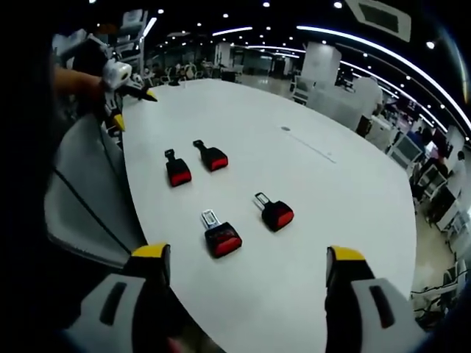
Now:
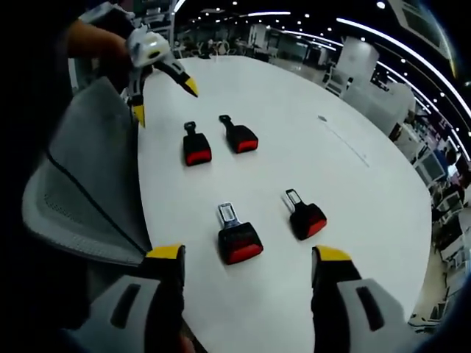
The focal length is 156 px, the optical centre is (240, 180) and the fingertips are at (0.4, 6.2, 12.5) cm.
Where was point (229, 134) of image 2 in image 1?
[204, 156]
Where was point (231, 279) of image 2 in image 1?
[219, 270]
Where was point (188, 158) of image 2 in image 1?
[173, 180]
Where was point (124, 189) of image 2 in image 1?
[121, 209]
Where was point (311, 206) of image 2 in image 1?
[278, 203]
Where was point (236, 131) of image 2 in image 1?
[209, 153]
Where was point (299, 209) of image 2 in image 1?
[268, 207]
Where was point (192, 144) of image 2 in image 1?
[174, 168]
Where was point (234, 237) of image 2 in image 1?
[217, 235]
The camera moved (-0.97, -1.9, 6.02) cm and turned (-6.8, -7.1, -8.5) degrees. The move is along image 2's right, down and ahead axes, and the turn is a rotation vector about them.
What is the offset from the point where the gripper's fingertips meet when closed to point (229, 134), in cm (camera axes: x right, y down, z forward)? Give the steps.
Same point in image 1: (204, 156)
Lens distortion: small
Corrected for the turn = (204, 156) rotated by (6.8, 7.1, 8.5) degrees = (228, 134)
Shift in x = 228 - 229 = -1 px, too small to triangulate
Depth by eye ≈ 32.3 cm
Right of the camera ≈ -2.3 cm
Down from the camera ≈ -9.8 cm
From the fingertips = (right, down, depth) - fingertips = (-2.3, -9.8, 32.3) - (0.4, 6.2, 12.5) = (-2.7, -16.0, 19.8) cm
Between the fingers? no
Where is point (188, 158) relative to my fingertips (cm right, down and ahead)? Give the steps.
Same point in image 1: (173, 180)
Lens distortion: small
Corrected for the turn = (173, 180) rotated by (6.8, 7.1, 8.5) degrees = (196, 154)
Shift in x = 196 - 188 = 8 px, too small to triangulate
Depth by eye ≈ 26.5 cm
Right of the camera ≈ -9.2 cm
Down from the camera ≈ -3.9 cm
From the fingertips = (right, down, depth) - fingertips = (-9.2, -3.9, 26.5) - (0.4, 6.2, 12.5) = (-9.6, -10.1, 14.0) cm
Between the fingers? no
